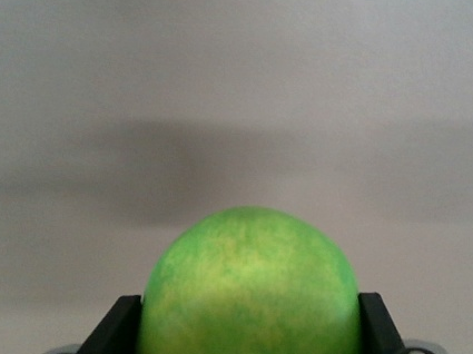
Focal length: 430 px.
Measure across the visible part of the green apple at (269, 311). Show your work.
True size ~ 6.9 cm
Edges: (143, 311), (358, 311)
Apparent size = 358 - 143 = 215 px
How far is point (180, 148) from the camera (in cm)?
29.6
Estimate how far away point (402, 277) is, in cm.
35.6
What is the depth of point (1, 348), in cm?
37.4
